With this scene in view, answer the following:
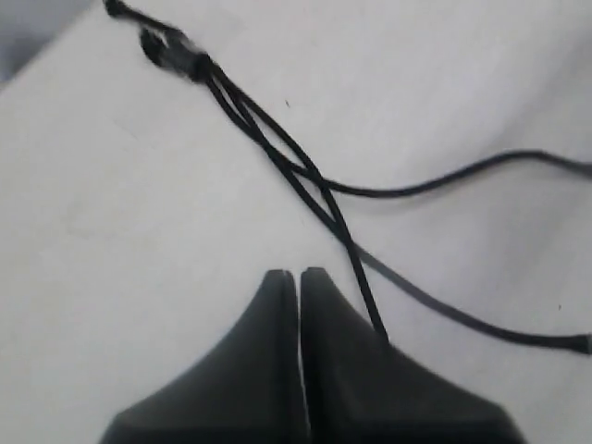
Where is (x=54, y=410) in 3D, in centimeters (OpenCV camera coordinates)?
(-16.4, 14.3, 31.4)

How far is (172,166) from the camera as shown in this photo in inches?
14.65

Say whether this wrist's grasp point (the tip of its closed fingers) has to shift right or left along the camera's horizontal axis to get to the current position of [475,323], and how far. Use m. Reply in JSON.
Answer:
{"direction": "right", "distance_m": 0.119}

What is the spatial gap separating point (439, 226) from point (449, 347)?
84 mm

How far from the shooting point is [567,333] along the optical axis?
0.298m

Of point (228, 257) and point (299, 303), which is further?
point (228, 257)

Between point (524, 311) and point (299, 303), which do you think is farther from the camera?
point (524, 311)

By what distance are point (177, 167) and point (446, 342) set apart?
0.240 meters

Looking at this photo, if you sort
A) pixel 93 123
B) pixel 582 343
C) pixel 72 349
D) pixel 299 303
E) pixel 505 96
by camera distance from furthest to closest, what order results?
1. pixel 93 123
2. pixel 505 96
3. pixel 72 349
4. pixel 582 343
5. pixel 299 303

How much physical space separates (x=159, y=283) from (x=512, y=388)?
24.9 centimetres

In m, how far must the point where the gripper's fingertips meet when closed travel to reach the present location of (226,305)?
0.218

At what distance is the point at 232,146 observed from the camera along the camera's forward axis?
14.68 inches

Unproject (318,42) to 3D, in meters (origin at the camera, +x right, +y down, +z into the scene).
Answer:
(0.021, -0.139, 0.400)

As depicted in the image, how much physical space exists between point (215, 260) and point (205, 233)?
0.90 inches

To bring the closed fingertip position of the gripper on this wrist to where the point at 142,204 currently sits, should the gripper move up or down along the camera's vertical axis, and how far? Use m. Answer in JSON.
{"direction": "up", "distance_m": 0.029}

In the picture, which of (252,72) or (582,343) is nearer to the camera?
(582,343)

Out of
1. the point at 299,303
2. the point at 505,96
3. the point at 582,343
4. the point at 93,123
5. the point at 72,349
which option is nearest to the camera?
the point at 299,303

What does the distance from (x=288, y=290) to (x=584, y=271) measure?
0.289 m

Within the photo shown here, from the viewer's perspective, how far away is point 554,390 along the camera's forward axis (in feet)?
0.940

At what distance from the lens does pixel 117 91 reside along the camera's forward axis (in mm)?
403

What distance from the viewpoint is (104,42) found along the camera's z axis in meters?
0.423

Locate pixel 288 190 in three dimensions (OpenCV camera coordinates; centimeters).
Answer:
(-0.5, -0.9, 35.4)

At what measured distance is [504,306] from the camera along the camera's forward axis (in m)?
0.307

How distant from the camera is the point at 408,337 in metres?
0.306

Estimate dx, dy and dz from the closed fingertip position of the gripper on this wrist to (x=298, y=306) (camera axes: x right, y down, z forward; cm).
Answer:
(-0.1, -0.7, -1.2)

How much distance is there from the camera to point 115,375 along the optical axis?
318 mm

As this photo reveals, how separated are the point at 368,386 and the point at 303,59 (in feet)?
1.188
